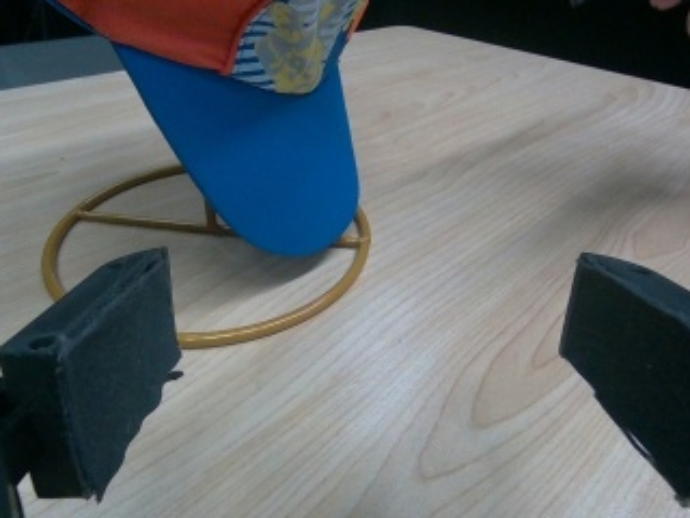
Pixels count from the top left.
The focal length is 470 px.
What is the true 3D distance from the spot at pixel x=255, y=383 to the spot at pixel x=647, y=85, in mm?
552 mm
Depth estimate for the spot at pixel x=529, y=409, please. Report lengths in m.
0.166 m
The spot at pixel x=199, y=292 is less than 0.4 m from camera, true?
Yes
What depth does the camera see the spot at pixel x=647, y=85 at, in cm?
51.7 cm
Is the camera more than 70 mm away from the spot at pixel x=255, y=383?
Yes
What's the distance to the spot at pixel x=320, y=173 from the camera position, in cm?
20.6 cm
